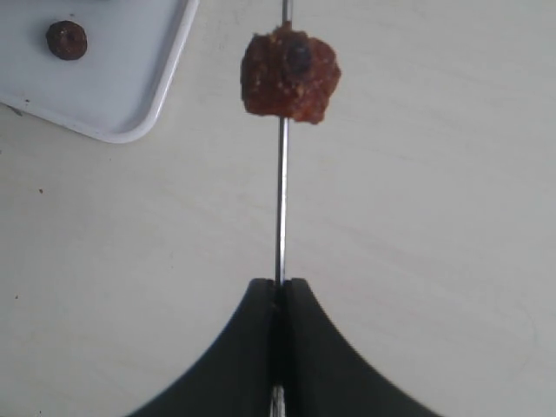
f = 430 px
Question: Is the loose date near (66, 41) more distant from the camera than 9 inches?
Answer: yes

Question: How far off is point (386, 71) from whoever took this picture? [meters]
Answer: 0.270 meters

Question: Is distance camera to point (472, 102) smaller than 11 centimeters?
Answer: no

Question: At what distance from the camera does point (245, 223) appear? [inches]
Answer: 11.3 inches

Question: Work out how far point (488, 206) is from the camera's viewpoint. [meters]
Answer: 0.257 meters

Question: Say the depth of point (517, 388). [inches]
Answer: 10.0 inches

